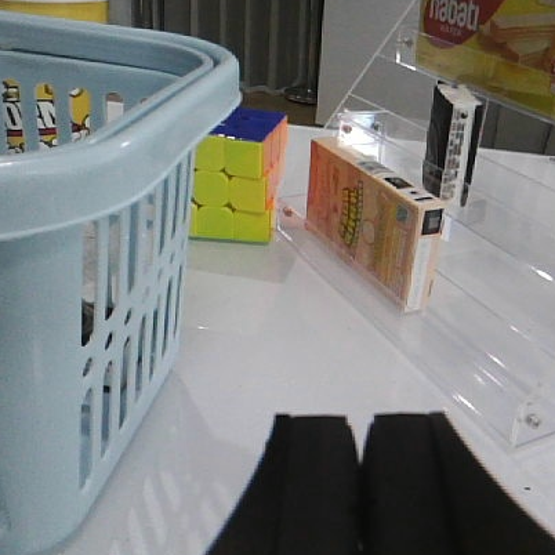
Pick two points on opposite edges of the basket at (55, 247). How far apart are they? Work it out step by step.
Real size ≈ 25.0 cm
Edges: (74, 22), (74, 529)
Apparent size = 529 − 22 = 507 px
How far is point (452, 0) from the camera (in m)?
0.516
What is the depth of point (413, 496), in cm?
9.2
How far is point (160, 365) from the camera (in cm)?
37.1
